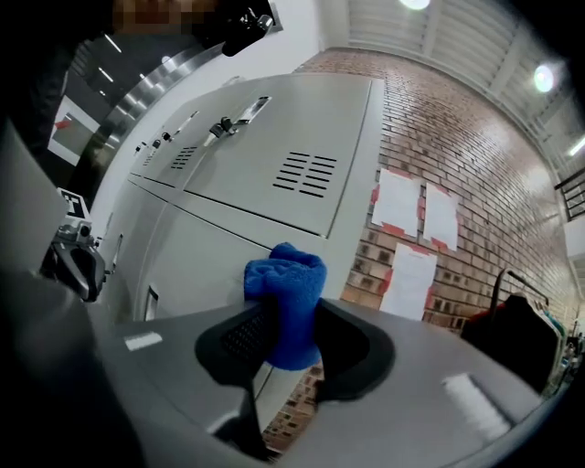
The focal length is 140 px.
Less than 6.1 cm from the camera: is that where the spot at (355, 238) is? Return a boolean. False
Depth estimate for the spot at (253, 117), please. 22.1 cm.
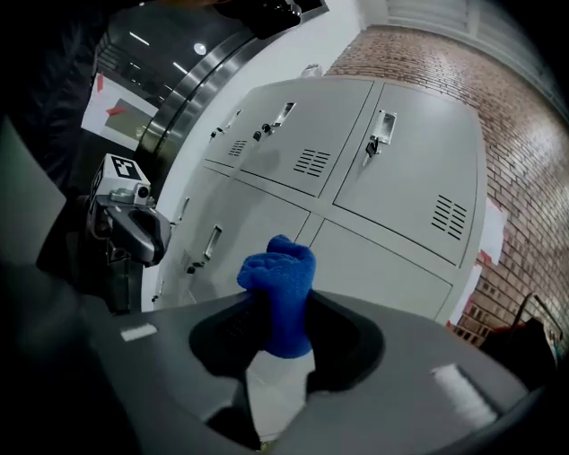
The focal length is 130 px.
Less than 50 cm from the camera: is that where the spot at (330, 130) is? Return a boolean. True
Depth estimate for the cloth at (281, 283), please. 9.4 cm.
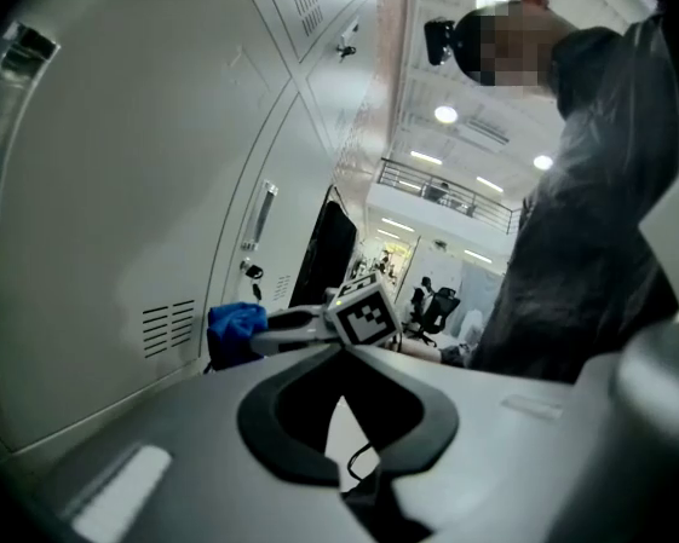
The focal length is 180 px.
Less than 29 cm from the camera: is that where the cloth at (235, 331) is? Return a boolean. True
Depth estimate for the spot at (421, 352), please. 22.5 cm.
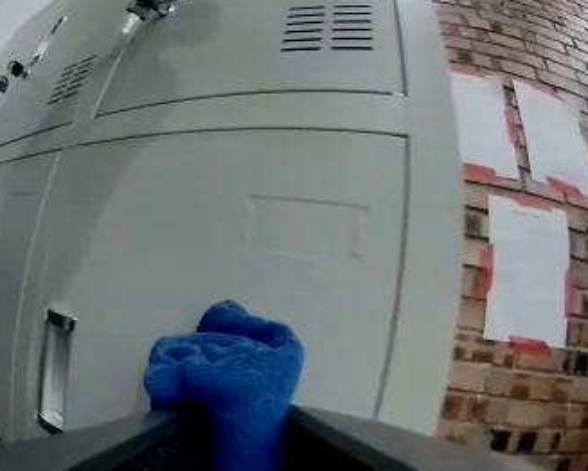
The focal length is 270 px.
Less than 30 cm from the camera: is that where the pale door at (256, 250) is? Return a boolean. True
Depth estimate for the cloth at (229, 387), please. 7.7 cm.
